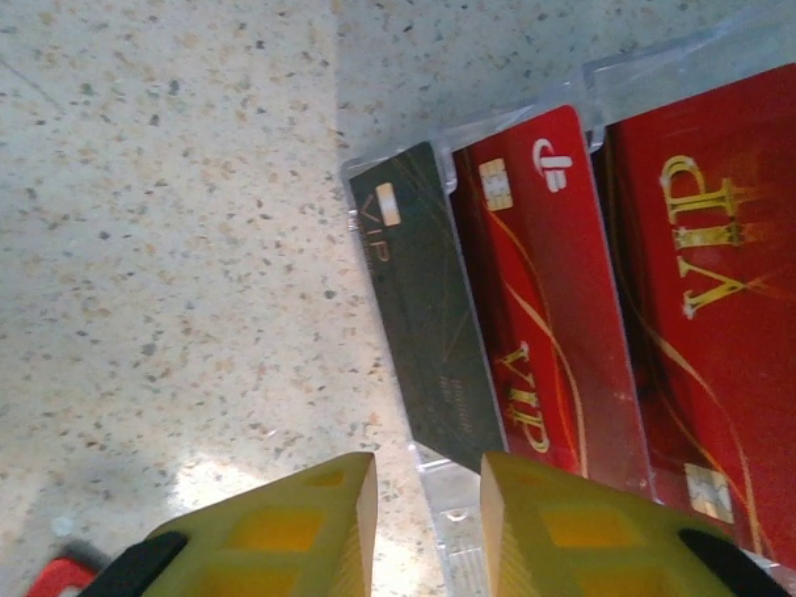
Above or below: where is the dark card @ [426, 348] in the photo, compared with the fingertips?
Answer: above
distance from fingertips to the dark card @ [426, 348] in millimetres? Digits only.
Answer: 51
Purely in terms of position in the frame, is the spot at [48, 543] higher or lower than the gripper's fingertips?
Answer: lower
